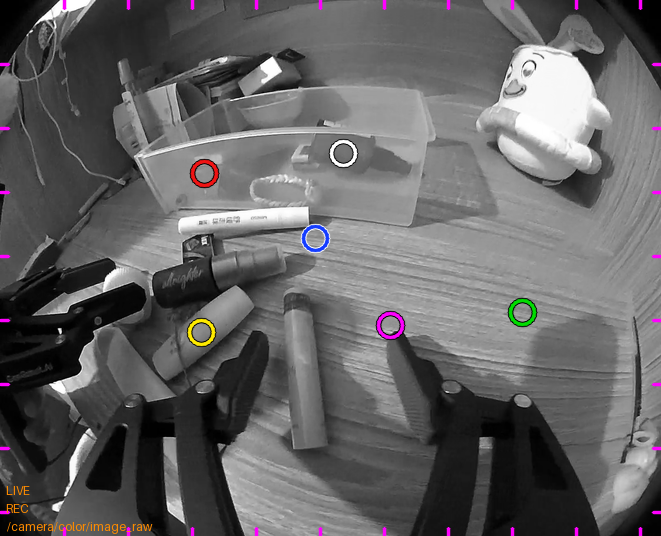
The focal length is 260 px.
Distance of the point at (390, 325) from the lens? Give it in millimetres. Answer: 134 millimetres
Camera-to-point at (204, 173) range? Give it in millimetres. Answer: 184 millimetres
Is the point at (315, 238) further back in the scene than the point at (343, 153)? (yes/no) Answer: yes
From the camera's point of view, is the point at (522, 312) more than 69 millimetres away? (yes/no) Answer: yes
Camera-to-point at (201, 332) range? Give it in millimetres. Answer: 124 millimetres
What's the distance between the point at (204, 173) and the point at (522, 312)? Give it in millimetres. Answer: 256 millimetres
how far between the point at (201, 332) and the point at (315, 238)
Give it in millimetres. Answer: 101 millimetres
